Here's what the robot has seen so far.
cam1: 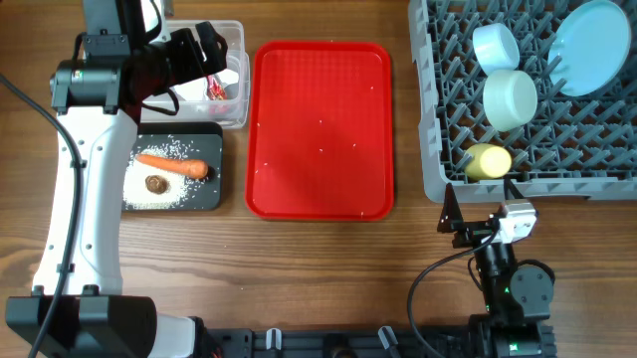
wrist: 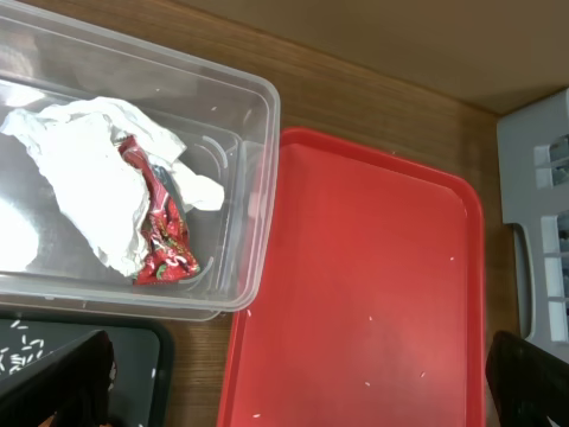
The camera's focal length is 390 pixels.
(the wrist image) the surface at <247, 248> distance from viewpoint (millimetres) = 298
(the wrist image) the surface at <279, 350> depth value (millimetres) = 371
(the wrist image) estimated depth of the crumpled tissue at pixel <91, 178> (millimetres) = 305
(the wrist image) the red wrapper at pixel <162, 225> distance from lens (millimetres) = 333
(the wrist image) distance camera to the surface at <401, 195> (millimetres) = 459
